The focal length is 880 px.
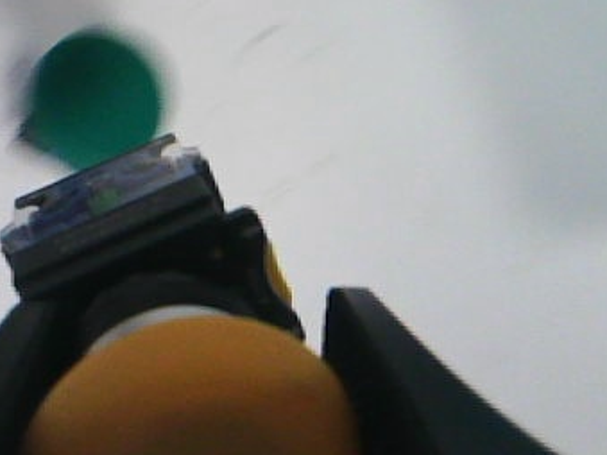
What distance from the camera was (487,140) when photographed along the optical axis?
35.7 centimetres

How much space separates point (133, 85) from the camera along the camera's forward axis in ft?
0.769

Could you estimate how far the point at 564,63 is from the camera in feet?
1.196

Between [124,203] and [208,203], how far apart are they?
0.040ft

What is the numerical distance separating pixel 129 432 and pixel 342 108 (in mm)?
259

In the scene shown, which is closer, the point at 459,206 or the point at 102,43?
the point at 102,43

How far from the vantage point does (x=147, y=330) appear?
9.5cm

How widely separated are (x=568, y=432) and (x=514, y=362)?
3.9 cm

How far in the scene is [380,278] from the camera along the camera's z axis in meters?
0.349

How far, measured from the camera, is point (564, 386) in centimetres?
38.2

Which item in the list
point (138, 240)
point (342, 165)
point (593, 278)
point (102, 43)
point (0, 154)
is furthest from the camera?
point (593, 278)

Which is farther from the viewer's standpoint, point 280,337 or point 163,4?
point 163,4

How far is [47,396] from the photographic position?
10.2cm

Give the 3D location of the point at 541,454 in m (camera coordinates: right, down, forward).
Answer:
(0.019, 0.018, 0.077)

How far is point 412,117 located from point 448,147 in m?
0.019

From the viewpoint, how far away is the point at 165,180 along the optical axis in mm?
129

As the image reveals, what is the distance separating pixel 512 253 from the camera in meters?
0.367

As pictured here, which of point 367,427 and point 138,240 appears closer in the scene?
point 367,427

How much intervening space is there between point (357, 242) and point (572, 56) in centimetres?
11.8

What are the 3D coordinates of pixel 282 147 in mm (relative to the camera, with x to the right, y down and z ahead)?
(-8, -30, 329)

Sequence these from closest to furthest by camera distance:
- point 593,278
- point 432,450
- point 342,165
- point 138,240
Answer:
point 432,450, point 138,240, point 342,165, point 593,278

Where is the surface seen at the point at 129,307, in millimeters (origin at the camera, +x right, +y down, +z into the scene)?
(-22, 10, 111)
